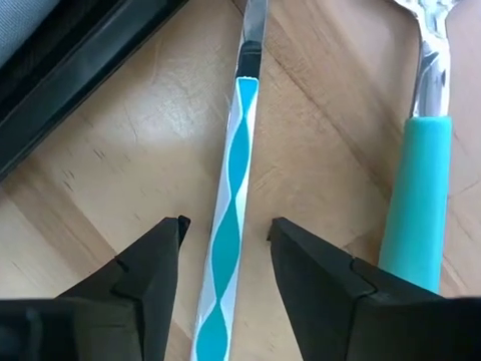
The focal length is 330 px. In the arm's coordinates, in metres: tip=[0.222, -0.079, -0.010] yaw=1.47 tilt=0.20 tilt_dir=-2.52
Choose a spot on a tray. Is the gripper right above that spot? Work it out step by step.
Tray: pixel (32, 110)
Spot straight below the gripper: (230, 235)
Error right in the picture ≈ -0.057 m
Error up in the picture ≈ 0.040 m
Picture right, in the arm's axes = (cos(yaw), sin(yaw)) = (cos(1.47), sin(1.47)) = (0.101, 0.995)
Picture up, in the arm's axes = (-sin(yaw), cos(yaw)) = (-0.995, 0.101)
Move = error right × picture right + error up × picture up = -0.057 × (0.101, 0.995) + 0.040 × (-0.995, 0.101) = (-0.046, -0.053) m
Target = tip + move = (0.222, -0.079) + (-0.046, -0.053) = (0.176, -0.132) m
Length of the move = √((-0.046)² + (-0.053)²) = 0.070 m
Lined up (within 0.02 m)? 0.070 ≥ 0.02, so no
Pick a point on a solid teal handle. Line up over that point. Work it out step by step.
Solid teal handle: pixel (411, 191)
Spot straight below the gripper: (230, 235)
Error right in the picture ≈ 0.050 m
Error up in the picture ≈ 0.020 m
Picture right, in the arm's axes = (cos(yaw), sin(yaw)) = (cos(1.47), sin(1.47)) = (0.101, 0.995)
Picture up, in the arm's axes = (-sin(yaw), cos(yaw)) = (-0.995, 0.101)
Move = error right × picture right + error up × picture up = 0.050 × (0.101, 0.995) + 0.020 × (-0.995, 0.101) = (-0.015, 0.052) m
Target = tip + move = (0.222, -0.079) + (-0.015, 0.052) = (0.207, -0.027) m
Length of the move = √((-0.015)² + 0.052²) = 0.054 m
Lined up before the move (within 0.02 m)? 0.054 ≥ 0.02, so no
